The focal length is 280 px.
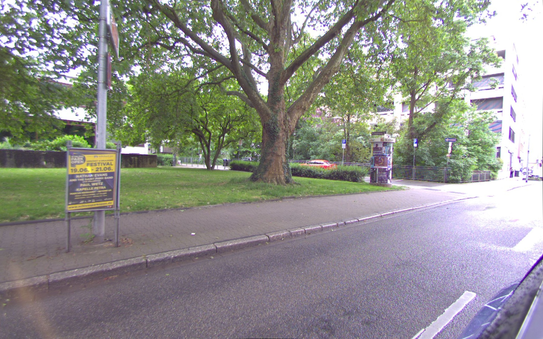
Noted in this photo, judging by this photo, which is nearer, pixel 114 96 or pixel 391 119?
pixel 114 96

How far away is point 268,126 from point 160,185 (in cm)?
512

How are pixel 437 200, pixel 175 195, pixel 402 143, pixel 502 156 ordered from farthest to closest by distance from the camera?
pixel 502 156 → pixel 402 143 → pixel 437 200 → pixel 175 195

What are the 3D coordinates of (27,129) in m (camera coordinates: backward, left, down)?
(-12.75, 10.93, -1.61)

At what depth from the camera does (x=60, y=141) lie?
867 inches

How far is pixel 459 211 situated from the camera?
31.2 ft

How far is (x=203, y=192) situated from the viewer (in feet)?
31.3

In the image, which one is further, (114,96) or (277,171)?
(114,96)

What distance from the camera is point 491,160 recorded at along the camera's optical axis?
91.3ft

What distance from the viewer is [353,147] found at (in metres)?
36.6

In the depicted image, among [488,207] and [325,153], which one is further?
[325,153]

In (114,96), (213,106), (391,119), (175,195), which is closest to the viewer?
(175,195)

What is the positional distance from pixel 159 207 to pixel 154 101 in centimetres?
1102

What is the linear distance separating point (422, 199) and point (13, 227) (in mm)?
13306

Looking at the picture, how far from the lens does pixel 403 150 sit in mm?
26177

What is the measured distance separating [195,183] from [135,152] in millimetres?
22030

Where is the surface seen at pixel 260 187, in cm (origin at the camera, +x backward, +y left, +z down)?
(-1112, 28, 80)

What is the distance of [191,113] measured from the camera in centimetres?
2260

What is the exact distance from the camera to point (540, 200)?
13.1 meters

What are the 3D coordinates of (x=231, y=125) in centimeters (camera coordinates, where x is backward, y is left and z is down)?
(-3031, 393, -430)

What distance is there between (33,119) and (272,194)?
11.4 m

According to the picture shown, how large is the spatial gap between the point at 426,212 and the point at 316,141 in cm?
2428

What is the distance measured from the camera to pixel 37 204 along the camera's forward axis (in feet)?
21.3
